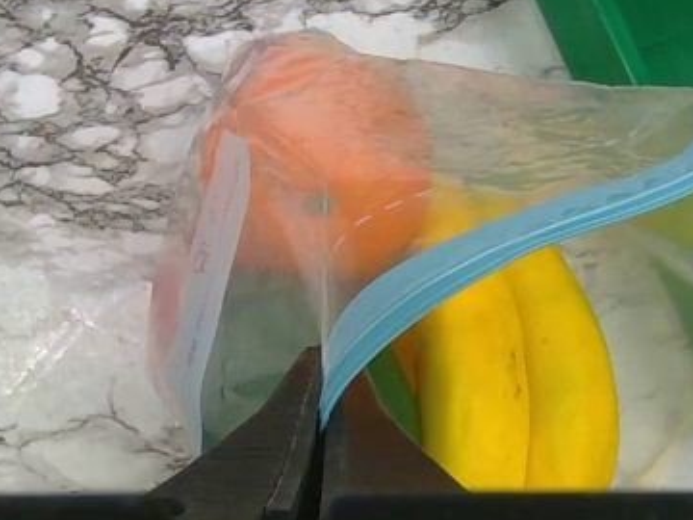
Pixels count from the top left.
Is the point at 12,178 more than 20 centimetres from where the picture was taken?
Yes
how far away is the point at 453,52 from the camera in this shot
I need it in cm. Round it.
39 centimetres
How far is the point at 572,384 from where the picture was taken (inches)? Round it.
9 inches
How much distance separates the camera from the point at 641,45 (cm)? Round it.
40 centimetres
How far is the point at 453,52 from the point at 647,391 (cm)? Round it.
20 centimetres
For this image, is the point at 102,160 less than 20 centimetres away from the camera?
No
